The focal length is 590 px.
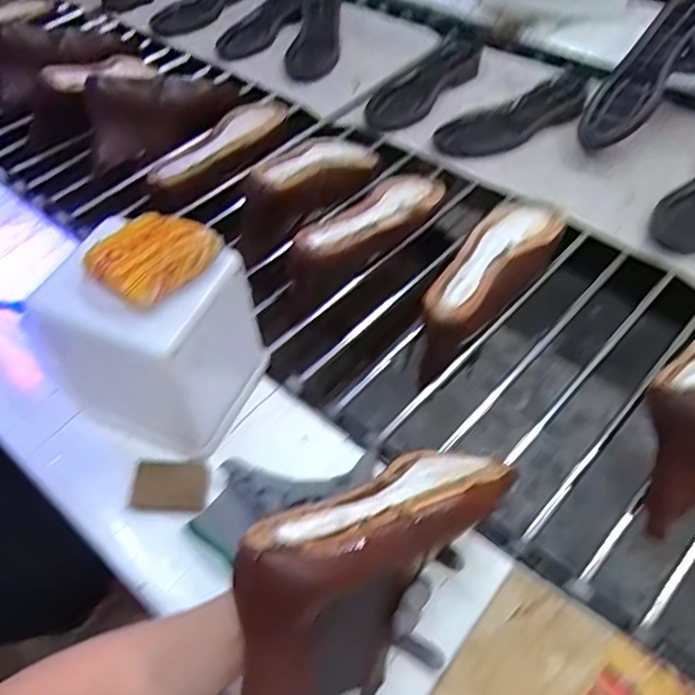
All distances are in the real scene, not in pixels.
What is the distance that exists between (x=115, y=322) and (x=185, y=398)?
0.13m

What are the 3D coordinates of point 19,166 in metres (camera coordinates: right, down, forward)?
(-0.556, -0.307, 0.998)

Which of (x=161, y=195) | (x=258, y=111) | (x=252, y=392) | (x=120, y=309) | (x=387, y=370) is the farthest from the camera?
(x=258, y=111)

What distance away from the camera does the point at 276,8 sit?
1.30 m

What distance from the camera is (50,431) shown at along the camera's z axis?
1.978 feet

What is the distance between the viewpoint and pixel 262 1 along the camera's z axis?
4.451 feet

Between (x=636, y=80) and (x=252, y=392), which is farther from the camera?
(x=636, y=80)

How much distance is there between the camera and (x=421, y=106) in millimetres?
1048

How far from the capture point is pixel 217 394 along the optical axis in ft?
1.96

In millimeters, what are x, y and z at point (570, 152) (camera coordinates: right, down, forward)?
(339, -296, 950)

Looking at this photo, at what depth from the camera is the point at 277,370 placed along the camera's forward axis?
2.259 ft

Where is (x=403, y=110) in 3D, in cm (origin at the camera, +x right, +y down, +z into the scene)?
(9.3, -40.2, 104.2)

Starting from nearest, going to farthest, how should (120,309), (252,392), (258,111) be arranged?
(120,309), (252,392), (258,111)

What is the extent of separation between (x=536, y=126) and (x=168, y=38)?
2.618ft

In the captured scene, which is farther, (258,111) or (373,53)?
(373,53)

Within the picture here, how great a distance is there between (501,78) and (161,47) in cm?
70.3

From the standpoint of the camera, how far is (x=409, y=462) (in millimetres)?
456

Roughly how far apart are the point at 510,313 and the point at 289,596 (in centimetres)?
51.8

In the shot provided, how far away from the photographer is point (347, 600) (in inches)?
14.22

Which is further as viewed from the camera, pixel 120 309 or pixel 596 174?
pixel 596 174

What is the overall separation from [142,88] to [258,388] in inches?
24.23

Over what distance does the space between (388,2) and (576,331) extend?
847mm

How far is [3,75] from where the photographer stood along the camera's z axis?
1.12 meters
